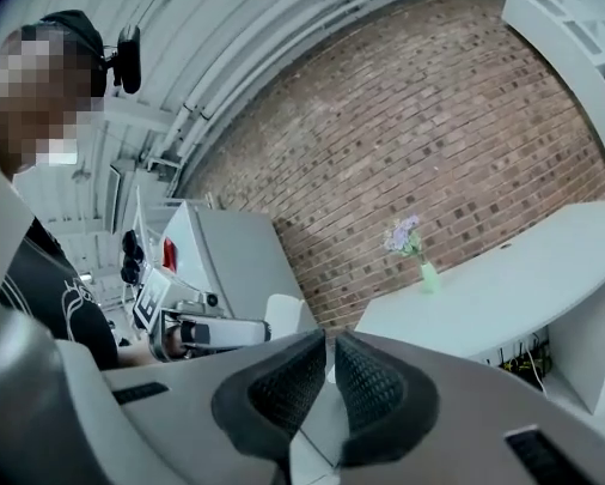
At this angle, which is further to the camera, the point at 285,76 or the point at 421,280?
the point at 285,76

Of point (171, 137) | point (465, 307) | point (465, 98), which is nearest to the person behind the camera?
point (465, 307)

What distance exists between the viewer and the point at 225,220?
0.92 m

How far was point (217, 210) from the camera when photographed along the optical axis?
0.90m

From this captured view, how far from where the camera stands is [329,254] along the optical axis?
1.12 meters

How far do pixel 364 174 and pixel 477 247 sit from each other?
2.433 feet

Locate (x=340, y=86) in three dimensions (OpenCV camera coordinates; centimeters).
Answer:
(22.3, -104.9, 97.6)

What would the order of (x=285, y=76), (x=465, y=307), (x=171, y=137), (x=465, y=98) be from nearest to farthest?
(x=465, y=307)
(x=465, y=98)
(x=285, y=76)
(x=171, y=137)

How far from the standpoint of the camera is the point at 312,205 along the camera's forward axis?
1151 mm

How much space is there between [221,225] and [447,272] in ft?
3.82

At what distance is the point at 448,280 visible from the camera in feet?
2.10

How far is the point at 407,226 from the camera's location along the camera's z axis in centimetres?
63.4

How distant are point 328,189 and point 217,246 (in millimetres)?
705

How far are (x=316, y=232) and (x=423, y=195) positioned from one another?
67.2 cm

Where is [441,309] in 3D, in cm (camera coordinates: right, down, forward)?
(46.5, 23.2, 48.6)

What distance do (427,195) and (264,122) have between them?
1319 millimetres

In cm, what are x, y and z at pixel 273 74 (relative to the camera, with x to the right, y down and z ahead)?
(-29.9, -144.6, 124.6)

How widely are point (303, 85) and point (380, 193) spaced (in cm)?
103.2

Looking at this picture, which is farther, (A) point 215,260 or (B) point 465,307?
(A) point 215,260

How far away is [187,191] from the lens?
201.7cm

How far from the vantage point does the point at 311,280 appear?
3.962 feet

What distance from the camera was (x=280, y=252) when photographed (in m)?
1.18

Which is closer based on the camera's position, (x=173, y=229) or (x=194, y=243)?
(x=194, y=243)
